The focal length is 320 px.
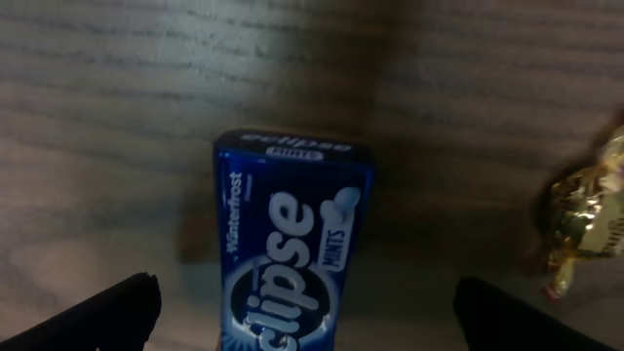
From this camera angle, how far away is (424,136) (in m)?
0.09

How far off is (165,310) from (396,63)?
0.11m

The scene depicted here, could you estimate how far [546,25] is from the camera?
0.08 metres

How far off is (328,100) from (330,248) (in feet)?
0.13

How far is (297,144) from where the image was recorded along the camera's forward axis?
8.3 centimetres

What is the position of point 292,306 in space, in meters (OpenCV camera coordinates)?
(-0.005, 0.035, 0.086)

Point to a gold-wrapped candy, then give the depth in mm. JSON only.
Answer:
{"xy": [585, 209], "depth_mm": 87}

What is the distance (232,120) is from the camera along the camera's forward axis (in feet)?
0.30

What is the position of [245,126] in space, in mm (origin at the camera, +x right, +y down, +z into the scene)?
(-19, -15, 93)

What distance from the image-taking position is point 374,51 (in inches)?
3.39

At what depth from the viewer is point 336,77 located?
88 mm

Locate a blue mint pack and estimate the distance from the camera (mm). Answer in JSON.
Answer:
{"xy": [291, 245], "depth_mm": 80}

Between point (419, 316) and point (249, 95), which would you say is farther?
point (419, 316)

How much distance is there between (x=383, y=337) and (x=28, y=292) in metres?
0.13

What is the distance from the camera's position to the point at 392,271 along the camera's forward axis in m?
0.11

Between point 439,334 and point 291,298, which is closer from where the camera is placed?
point 291,298

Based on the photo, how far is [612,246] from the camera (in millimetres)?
87

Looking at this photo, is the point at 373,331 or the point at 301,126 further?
the point at 373,331

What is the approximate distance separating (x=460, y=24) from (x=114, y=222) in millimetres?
119
